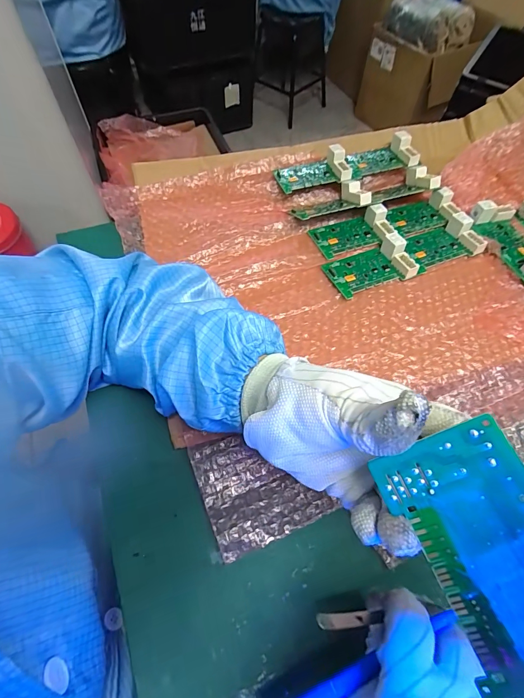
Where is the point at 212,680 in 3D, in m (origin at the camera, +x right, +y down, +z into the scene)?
(-0.035, 0.231, 0.245)

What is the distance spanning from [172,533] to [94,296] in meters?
0.201

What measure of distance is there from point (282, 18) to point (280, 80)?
0.318 m

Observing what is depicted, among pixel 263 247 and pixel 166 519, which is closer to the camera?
pixel 166 519

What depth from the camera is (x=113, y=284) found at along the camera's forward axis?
0.292 m

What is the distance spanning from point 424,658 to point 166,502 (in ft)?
0.662

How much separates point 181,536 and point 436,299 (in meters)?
0.347

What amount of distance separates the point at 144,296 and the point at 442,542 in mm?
248

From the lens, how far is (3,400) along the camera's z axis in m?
0.226

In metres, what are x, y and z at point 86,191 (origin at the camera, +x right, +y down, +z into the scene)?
(-0.456, -0.408, 0.912)

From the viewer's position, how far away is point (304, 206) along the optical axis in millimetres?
481

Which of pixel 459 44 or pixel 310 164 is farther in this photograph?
pixel 459 44

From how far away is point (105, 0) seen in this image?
1376 mm

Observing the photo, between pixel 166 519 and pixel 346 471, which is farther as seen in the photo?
pixel 166 519

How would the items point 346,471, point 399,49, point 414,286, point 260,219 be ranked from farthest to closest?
point 399,49 > point 260,219 > point 414,286 > point 346,471

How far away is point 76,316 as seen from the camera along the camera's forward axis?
0.888 feet

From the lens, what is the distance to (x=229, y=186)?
1.577 ft

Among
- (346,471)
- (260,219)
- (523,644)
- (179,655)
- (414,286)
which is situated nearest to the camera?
(523,644)

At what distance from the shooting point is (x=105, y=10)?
54.09 inches

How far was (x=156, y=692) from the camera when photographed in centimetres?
24.1

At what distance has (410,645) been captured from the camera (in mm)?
186

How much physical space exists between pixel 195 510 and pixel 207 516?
0.038 feet

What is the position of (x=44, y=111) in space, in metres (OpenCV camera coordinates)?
(-0.460, -0.503, 0.745)
